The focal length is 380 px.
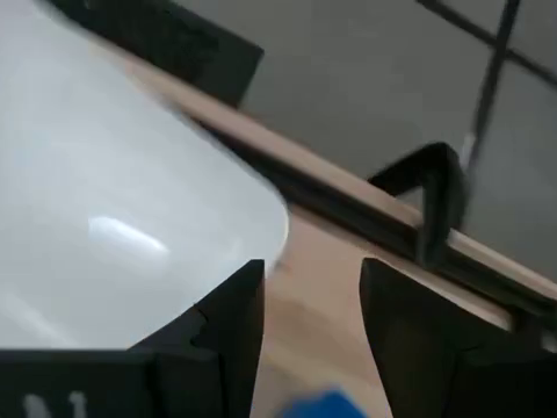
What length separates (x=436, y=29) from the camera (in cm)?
149.4

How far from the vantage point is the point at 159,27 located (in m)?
0.587

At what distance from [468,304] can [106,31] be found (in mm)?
594

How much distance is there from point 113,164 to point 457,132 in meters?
1.395

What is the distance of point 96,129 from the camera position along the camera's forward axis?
0.253 m

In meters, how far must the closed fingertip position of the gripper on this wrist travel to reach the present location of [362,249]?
0.199

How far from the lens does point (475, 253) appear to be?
0.999ft

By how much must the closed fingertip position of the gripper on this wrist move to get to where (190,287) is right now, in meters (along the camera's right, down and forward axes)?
(-0.071, 0.034, 0.148)

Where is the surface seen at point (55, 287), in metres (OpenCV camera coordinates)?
(-0.139, 0.049, 0.234)

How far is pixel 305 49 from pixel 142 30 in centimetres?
84.3

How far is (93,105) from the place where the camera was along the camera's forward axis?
0.241m

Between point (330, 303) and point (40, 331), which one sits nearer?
point (40, 331)

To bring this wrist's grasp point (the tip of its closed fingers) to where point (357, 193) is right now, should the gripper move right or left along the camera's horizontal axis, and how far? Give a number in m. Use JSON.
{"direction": "right", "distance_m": 0.050}

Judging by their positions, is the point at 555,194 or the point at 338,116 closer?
the point at 338,116

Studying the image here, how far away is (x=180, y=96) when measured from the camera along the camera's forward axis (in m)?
0.274

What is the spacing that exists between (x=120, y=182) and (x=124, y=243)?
4.2 centimetres

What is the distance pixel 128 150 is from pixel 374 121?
45.83 inches

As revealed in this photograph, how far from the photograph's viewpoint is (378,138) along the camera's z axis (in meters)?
1.297

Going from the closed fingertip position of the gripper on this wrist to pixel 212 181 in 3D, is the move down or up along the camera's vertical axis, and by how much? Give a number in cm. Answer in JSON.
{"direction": "up", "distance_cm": 3.9}

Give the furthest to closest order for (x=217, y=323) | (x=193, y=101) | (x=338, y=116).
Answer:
(x=338, y=116), (x=193, y=101), (x=217, y=323)

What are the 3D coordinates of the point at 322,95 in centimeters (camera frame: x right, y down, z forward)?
(14.8, -38.3, 128.1)

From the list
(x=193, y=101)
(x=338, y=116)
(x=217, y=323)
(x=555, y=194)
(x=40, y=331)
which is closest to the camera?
(x=217, y=323)

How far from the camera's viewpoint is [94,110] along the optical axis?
243mm

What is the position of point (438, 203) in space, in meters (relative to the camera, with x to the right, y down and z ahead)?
(0.120, -0.004, 0.282)

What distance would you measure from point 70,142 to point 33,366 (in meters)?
0.253

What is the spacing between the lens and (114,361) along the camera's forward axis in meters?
0.035

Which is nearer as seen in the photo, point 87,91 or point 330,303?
point 87,91
